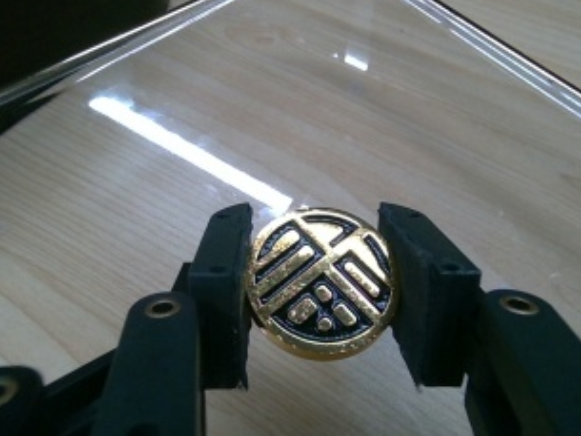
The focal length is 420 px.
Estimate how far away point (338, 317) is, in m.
0.077
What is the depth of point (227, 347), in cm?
7.1
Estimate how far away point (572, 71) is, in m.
0.220
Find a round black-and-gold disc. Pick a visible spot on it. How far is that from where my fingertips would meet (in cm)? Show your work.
Where the fingertips would meet: pixel (312, 231), depth: about 11.2 cm
Round black-and-gold disc: pixel (320, 288), depth: about 7.9 cm
Ahead = object depth - fingertip depth = 7.9 - 11.2 = -3.3 cm
Right of the fingertips: about -0.1 cm
Down from the fingertips: about 0.9 cm
Total distance = sqrt(ahead^2 + right^2 + down^2) = sqrt((-3.3)^2 + (-0.1)^2 + 0.9^2) = 3.4 cm
